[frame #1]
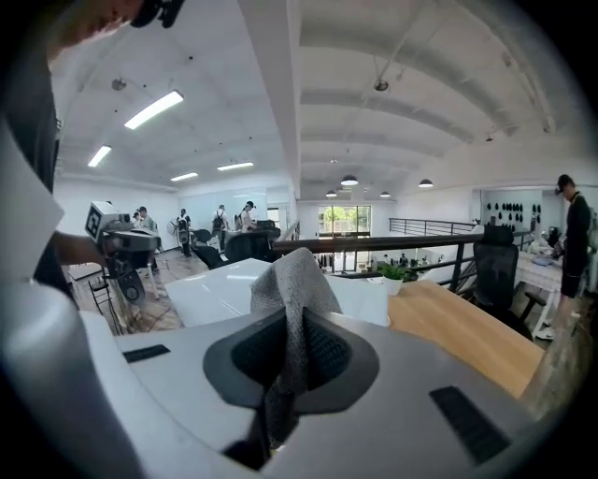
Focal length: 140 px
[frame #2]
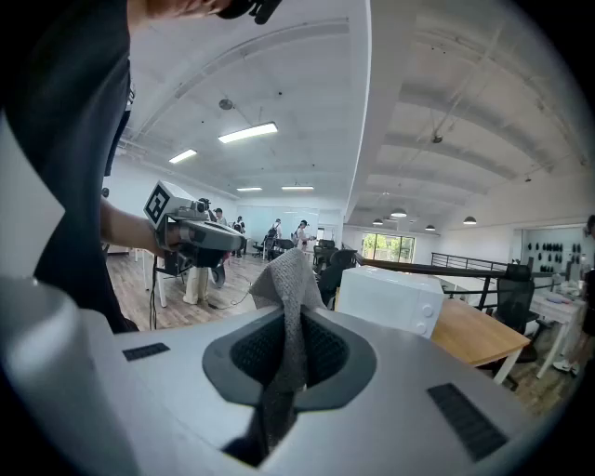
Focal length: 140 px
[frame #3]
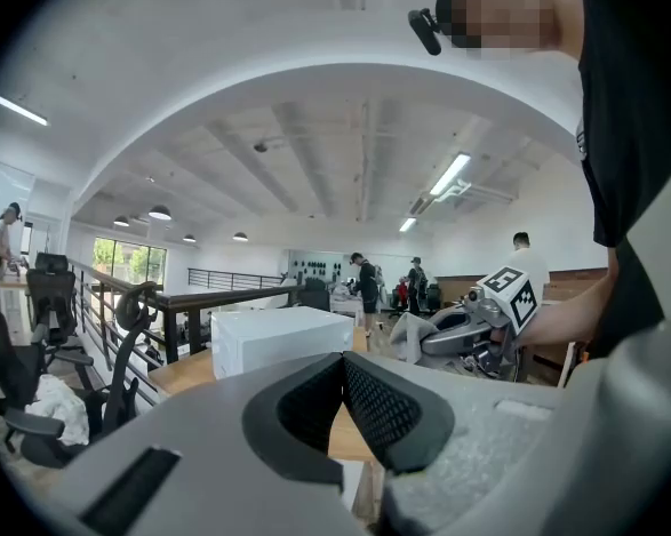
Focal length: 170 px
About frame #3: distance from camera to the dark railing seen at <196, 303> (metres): 0.79
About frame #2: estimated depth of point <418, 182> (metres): 4.04
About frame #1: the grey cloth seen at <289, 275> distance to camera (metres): 0.11
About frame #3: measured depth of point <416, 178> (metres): 3.42
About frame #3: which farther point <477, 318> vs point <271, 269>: point <271, 269>
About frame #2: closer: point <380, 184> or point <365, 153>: point <365, 153>
